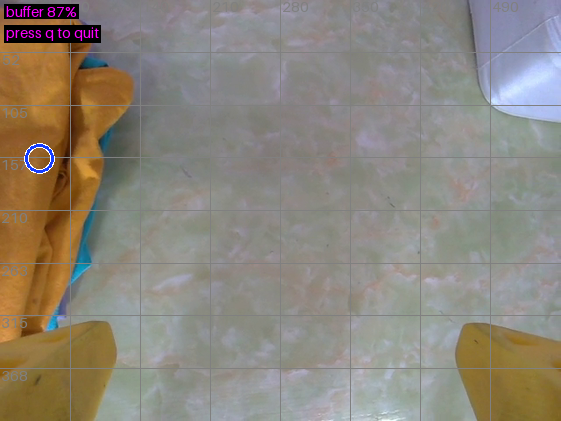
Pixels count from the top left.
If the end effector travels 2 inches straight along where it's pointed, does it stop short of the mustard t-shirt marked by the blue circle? Yes.
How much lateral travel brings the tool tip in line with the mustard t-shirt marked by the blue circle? Left by 5.6 inches.
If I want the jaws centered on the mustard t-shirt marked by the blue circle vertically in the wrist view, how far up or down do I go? Up by 0.1 inches.
